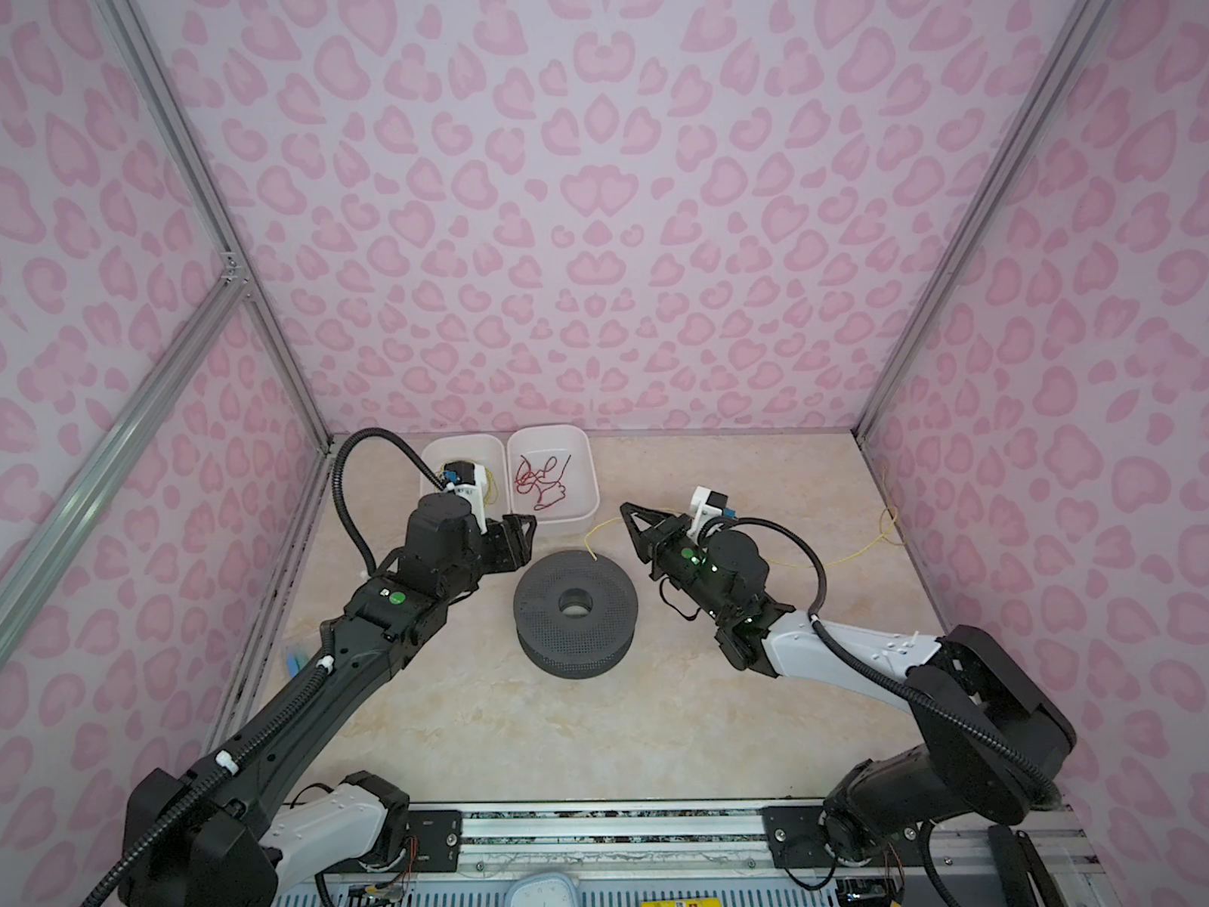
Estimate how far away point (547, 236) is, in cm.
94.2
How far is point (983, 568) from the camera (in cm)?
93.5
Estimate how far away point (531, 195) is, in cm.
89.7
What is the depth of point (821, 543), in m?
1.05
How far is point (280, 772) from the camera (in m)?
0.43
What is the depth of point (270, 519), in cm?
108.6
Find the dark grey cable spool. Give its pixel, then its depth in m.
(585, 638), 0.863 m
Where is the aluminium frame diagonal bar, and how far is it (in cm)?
(85, 496), 62.8 cm
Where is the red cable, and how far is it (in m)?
(527, 478), 1.144 m
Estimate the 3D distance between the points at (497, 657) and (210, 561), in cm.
48.4
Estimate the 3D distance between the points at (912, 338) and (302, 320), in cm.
113.7
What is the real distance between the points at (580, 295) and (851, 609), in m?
0.72
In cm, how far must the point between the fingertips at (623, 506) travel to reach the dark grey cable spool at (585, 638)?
21.5
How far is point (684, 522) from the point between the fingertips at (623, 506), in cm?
11.3
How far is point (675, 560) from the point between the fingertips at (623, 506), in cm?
12.3
